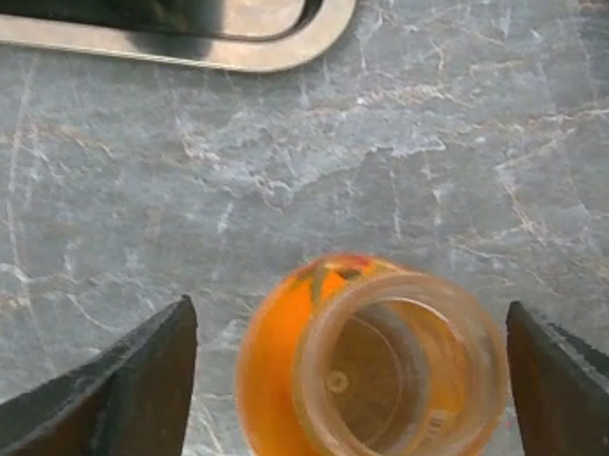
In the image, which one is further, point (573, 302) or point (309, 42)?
point (309, 42)

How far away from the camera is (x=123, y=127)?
0.263 metres

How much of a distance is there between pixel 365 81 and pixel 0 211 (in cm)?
14.3

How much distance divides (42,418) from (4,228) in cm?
18.1

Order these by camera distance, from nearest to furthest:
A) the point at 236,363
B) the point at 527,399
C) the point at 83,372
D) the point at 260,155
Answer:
1. the point at 83,372
2. the point at 527,399
3. the point at 236,363
4. the point at 260,155

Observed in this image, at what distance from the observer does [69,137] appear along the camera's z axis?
10.34 inches

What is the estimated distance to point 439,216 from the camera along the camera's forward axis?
9.81 inches

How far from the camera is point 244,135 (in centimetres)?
26.1

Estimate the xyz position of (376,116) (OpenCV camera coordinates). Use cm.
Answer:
(2.8, -4.3, 26.1)

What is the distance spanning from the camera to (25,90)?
0.269m

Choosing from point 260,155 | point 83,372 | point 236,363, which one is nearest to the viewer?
point 83,372

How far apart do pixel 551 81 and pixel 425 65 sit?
1.98 inches

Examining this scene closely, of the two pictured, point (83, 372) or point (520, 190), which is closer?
point (83, 372)

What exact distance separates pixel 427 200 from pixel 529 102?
0.058 metres

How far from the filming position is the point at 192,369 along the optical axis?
0.149 meters

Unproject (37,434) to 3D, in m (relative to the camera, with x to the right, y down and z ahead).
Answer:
(-0.032, 0.025, 0.085)

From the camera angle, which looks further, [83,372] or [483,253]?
[483,253]

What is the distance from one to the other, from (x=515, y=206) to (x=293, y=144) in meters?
0.085

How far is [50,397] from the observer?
0.323 ft

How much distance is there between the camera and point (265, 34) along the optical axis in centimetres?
26.8

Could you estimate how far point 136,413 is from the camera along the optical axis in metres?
0.109

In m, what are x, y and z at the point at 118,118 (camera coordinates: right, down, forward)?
(-0.069, -0.041, 0.264)

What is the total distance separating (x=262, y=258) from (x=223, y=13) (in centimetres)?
10.0
